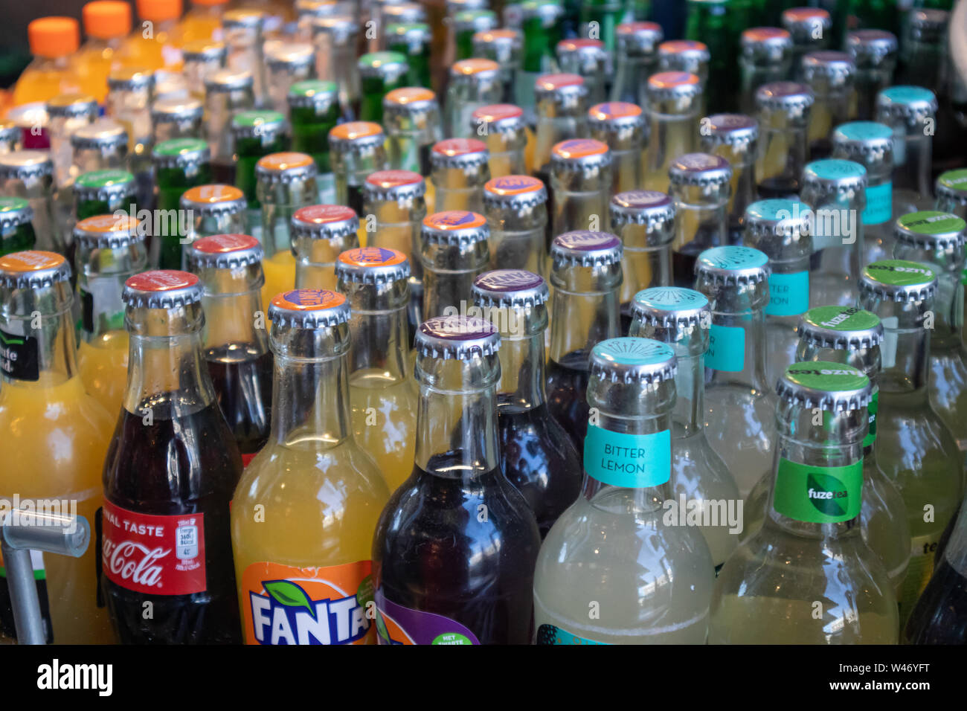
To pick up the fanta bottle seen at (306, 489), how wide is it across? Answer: 6 cm
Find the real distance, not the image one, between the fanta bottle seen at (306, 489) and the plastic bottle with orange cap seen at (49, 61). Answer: 62 cm
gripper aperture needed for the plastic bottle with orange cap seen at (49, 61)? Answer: 6 cm
